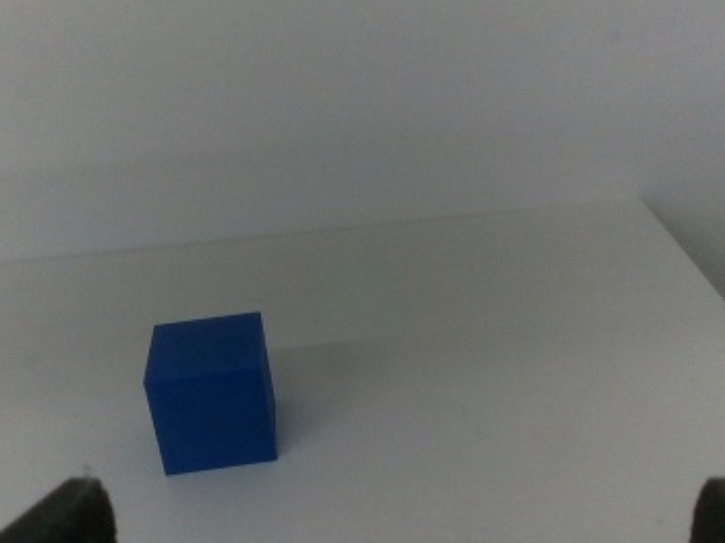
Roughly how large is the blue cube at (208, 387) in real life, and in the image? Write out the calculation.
Real span ≈ 6.7 cm
Edges: (199, 321), (219, 466)
Span in the image = sqrt((219 - 199)^2 + (466 - 321)^2) = 146 px
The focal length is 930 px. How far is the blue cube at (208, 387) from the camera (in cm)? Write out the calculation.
Distance = focal length * real span / span in the image = 930 * 6.7 / 146 = 42.7 cm
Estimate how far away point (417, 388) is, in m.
0.462
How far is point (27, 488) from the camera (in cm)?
41.8
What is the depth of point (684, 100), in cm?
60.7
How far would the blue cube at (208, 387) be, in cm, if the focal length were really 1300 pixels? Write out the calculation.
Distance = focal length * real span / span in the image = 1300 * 6.7 / 146 = 59.7 cm
